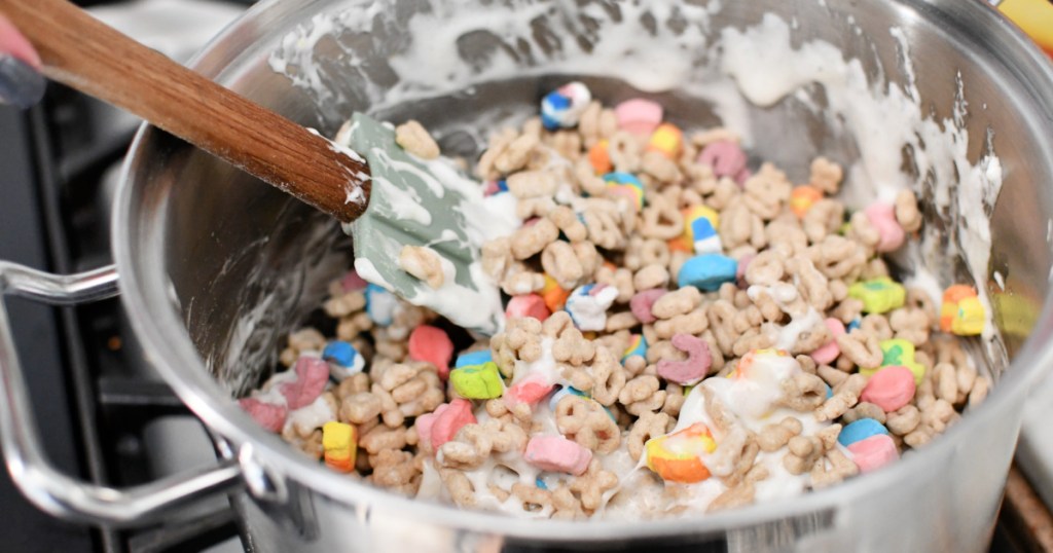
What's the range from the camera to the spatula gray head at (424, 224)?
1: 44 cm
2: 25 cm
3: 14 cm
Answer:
1
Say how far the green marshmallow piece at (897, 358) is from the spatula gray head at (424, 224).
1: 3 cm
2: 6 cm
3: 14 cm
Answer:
3
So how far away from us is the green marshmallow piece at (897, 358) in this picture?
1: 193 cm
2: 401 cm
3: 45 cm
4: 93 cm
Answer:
3
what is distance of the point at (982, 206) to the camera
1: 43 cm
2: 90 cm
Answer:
1
